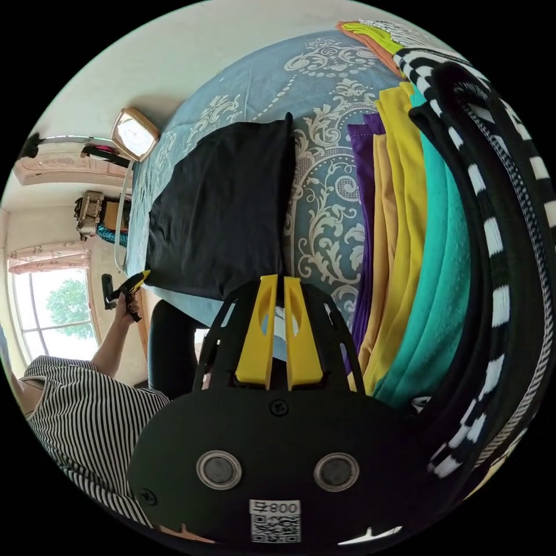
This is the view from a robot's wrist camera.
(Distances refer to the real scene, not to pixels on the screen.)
Q: distance from the spot at pixel (309, 168) to the spot at pixel (148, 307)? A rough figure will do. Write numbers in words.
A: three thousand four hundred forty-five millimetres
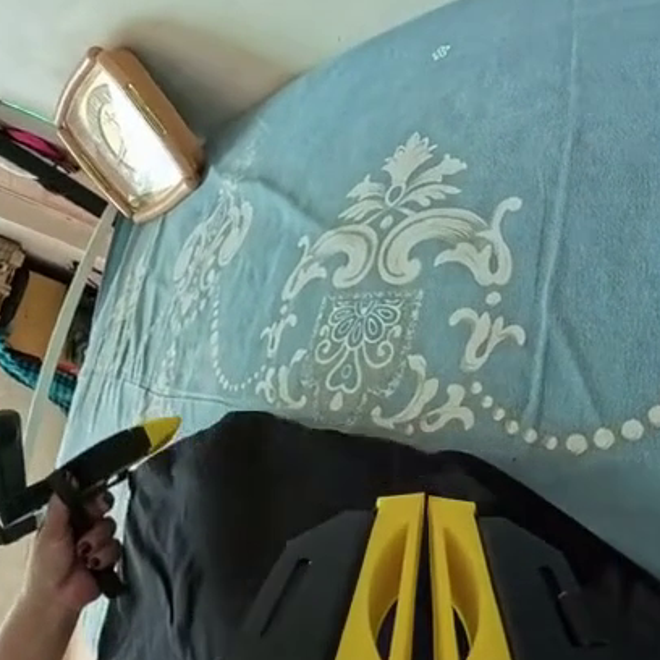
Q: distance from the spot at pixel (356, 334) to the spot at pixel (377, 342)? A rough figure will do. Write numbers in words.
A: twenty-six millimetres
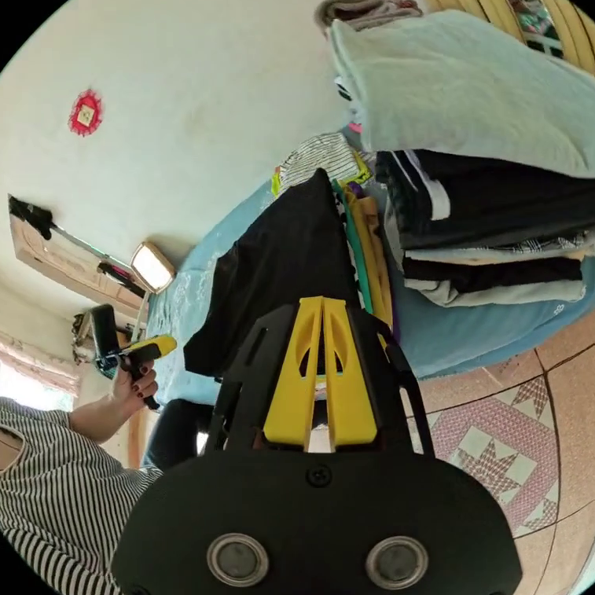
Q: distance from the spot at pixel (178, 216) to the spot at pixel (301, 129)? A rough figure will do. Write numbers in words.
A: nine hundred nine millimetres
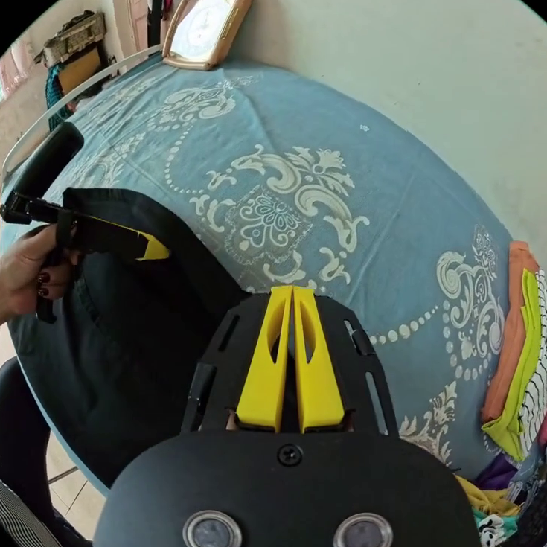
Q: distance from the spot at pixel (407, 291) to the spot at pixel (467, 215)? A rough figure will do. Write numbers in words.
A: three hundred four millimetres
